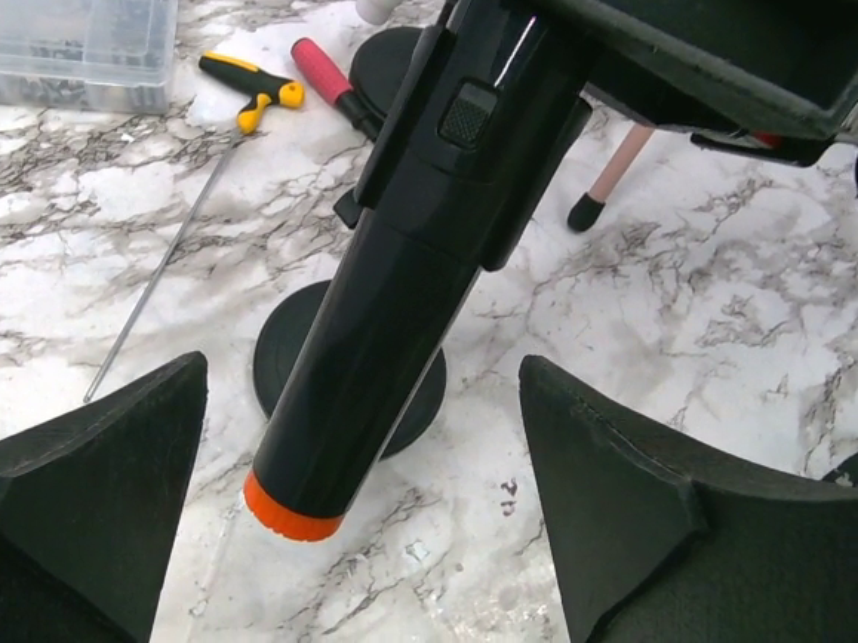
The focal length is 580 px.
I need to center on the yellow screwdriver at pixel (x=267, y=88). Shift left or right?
left

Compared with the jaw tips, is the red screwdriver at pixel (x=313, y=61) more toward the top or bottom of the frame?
top

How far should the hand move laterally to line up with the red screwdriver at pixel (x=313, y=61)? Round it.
5 cm to the left

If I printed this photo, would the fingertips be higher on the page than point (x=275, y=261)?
no

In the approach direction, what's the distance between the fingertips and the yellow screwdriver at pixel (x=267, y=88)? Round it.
around 29 cm

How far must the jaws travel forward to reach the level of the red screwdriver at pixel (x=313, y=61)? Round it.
around 32 cm

